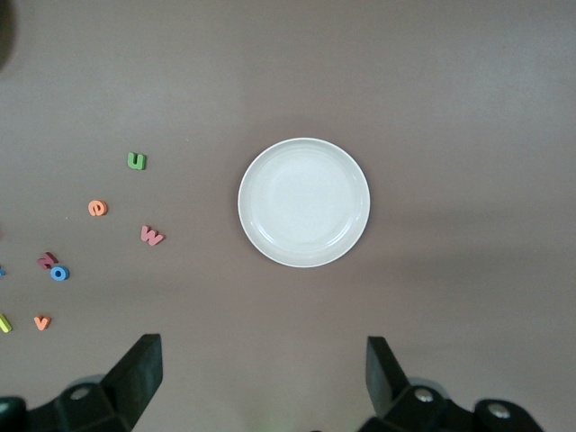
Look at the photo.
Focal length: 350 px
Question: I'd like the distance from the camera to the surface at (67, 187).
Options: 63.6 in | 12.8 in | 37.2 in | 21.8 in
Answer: 21.8 in

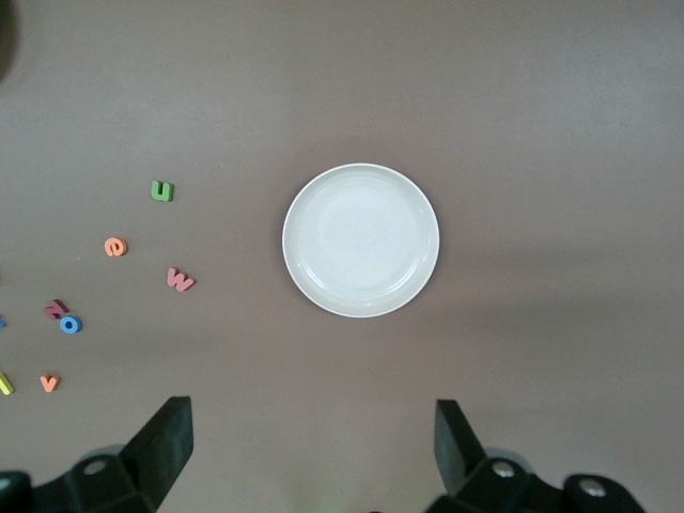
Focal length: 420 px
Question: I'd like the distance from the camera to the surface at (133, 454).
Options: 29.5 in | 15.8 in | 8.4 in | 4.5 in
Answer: 4.5 in

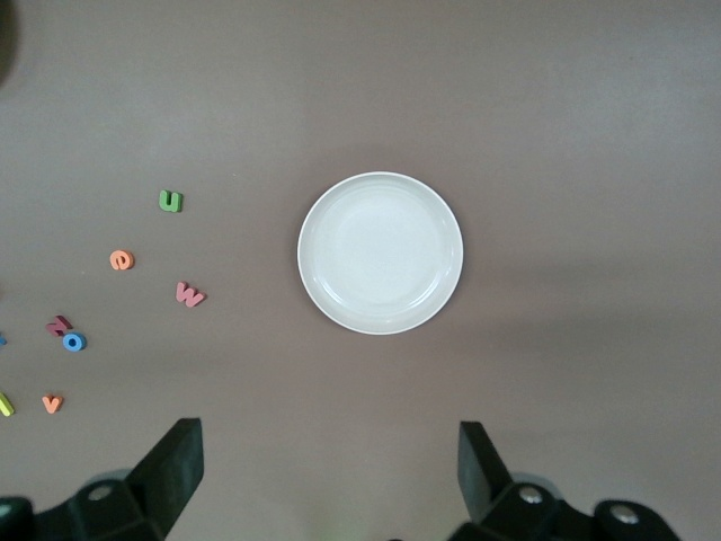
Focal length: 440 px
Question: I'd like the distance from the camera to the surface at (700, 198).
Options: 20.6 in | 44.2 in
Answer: 20.6 in

